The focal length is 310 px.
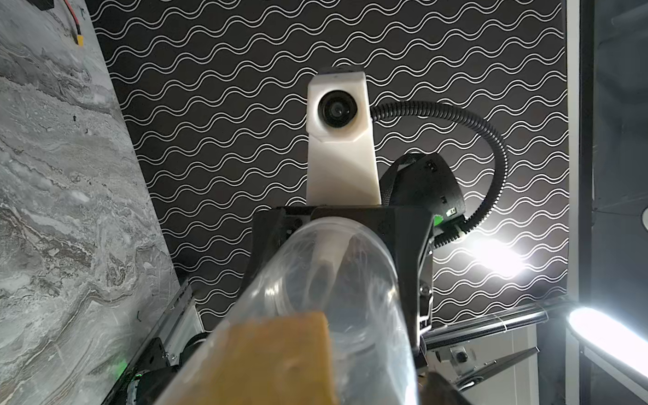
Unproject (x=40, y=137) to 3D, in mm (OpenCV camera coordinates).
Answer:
(-361, -77, 374)

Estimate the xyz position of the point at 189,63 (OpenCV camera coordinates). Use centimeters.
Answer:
(-27.7, -26.5, 63.0)

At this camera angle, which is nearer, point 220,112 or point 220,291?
point 220,112

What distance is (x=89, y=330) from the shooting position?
0.383 metres

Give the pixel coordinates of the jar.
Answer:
[347, 289]

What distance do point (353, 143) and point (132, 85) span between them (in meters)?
0.630

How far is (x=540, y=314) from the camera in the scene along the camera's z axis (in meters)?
0.780

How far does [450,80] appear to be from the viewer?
683 millimetres

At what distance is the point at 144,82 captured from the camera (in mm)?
625

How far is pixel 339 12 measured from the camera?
0.643 meters

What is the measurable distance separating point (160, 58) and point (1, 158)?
15.20 inches

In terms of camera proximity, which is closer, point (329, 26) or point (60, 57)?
point (60, 57)

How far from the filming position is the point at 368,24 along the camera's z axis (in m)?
0.652

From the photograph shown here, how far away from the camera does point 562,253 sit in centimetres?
77.7

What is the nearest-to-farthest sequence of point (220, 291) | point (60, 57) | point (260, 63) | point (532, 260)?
point (60, 57), point (260, 63), point (220, 291), point (532, 260)

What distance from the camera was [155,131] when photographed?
0.642m

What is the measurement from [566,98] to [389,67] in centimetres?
39.2

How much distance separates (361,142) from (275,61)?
1.744ft
